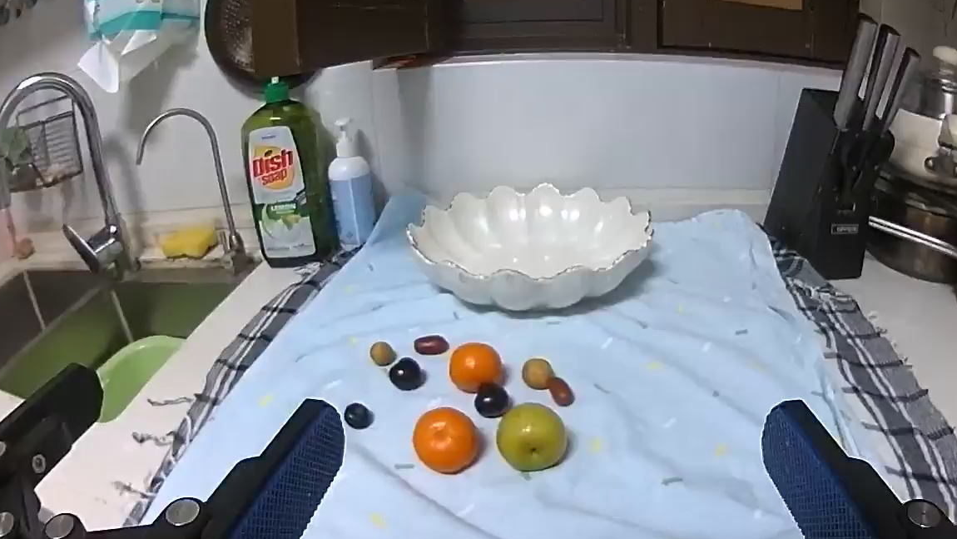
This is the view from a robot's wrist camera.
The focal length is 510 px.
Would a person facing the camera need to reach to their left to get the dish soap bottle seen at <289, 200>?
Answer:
no
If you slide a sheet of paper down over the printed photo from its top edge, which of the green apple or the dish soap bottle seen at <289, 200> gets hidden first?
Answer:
the dish soap bottle
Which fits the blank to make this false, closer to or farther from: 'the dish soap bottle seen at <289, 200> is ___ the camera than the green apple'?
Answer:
closer to
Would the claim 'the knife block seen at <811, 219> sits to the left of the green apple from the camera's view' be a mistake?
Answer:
yes
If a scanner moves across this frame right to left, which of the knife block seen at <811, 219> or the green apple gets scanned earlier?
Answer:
the knife block
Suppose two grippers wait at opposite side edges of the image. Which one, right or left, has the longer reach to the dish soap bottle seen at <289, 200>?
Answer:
right
